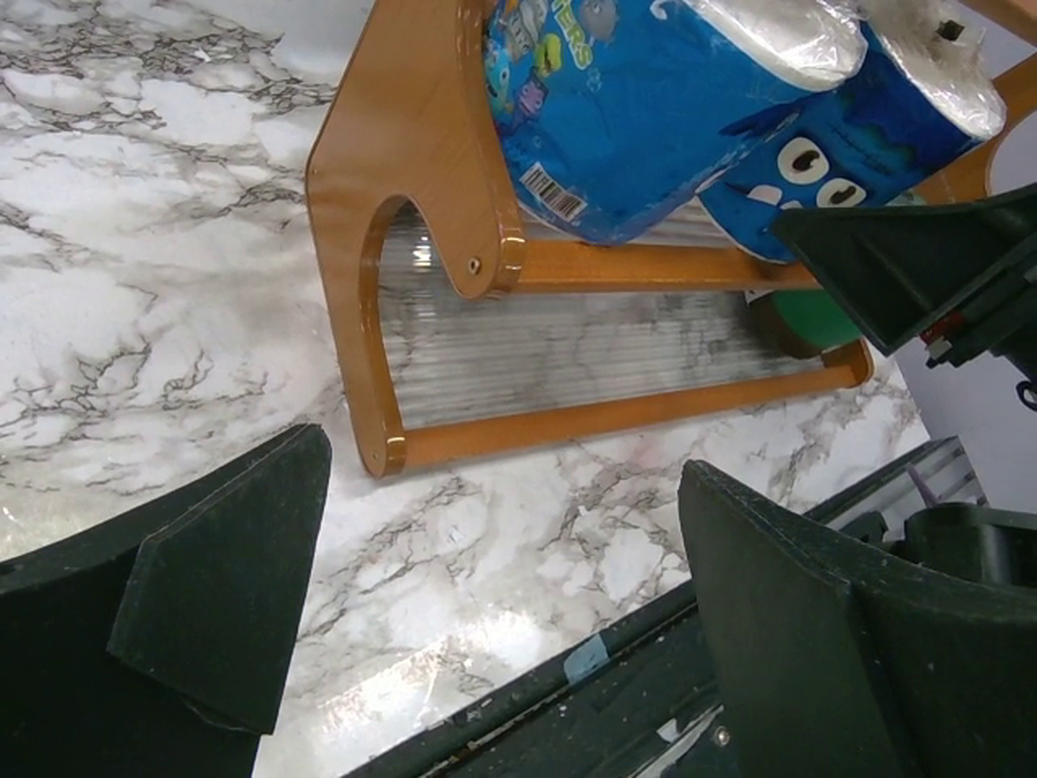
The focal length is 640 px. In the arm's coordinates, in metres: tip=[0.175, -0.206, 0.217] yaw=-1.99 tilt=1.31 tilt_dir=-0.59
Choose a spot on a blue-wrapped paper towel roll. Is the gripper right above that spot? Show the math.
Blue-wrapped paper towel roll: at (869, 138)
Going straight down, the gripper lands at: (289, 568)
Offset right in the image ≈ 0.151 m
Offset up in the image ≈ 0.153 m
Image right, in the arm's axes = (cos(yaw), sin(yaw)) = (cos(-1.99), sin(-1.99)) = (-0.407, -0.913)
Image up, in the arm's axes = (-sin(yaw), cos(yaw)) = (0.913, -0.407)
Move = offset right · image right + offset up · image up = 0.151 · (-0.407, -0.913) + 0.153 · (0.913, -0.407) = (0.078, -0.200) m
Target = tip + move = (0.175, -0.206) + (0.078, -0.200) = (0.253, -0.406) m
Distance to move = √(0.078² + (-0.200)²) = 0.215 m
Lined up (within 0.02 m)? 0.215 ≥ 0.02, so no
